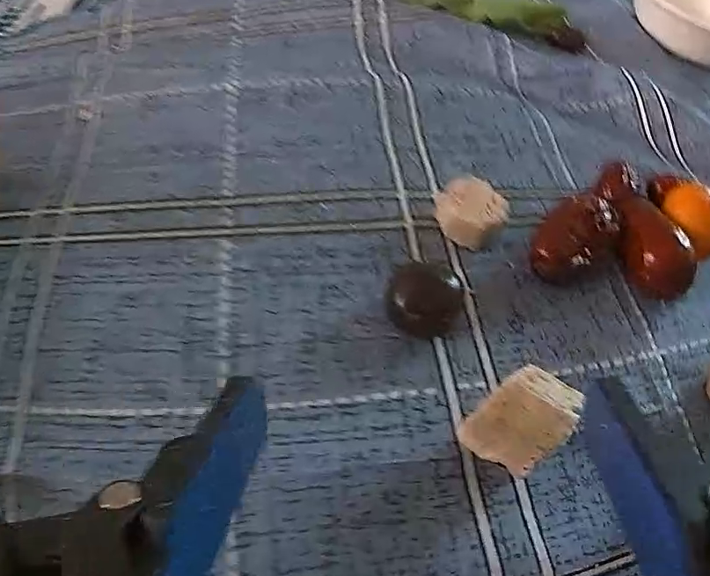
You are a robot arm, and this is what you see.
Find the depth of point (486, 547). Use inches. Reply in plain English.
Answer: Measured from the camera, point (486, 547) is 5.5 in away.
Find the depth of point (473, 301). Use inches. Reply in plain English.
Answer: Measured from the camera, point (473, 301) is 7.6 in away.
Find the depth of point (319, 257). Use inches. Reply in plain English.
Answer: Measured from the camera, point (319, 257) is 7.8 in away.
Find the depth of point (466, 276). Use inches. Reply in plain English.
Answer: Measured from the camera, point (466, 276) is 7.9 in away.
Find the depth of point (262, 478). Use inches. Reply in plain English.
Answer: Measured from the camera, point (262, 478) is 5.8 in away.
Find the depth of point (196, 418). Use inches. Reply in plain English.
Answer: Measured from the camera, point (196, 418) is 6.2 in away.
